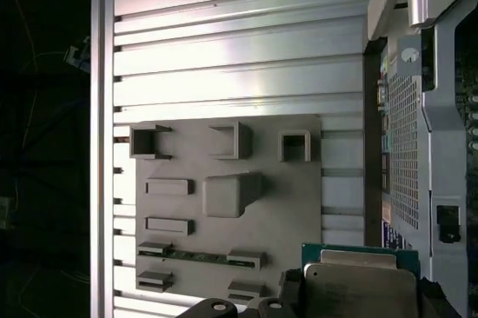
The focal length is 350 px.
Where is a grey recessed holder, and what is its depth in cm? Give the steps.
Position in the image: (231, 143)
Edge pixels: (213, 140), (251, 140)
Span in pixels = 251 − 213 = 38 px
Physical span ≈ 4.0 cm
Depth = focal length × physical span / span in pixels = 350 × 4.0 / 38 = 36.8 cm
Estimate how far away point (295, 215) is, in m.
0.33
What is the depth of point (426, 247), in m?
0.18
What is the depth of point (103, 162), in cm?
41.4
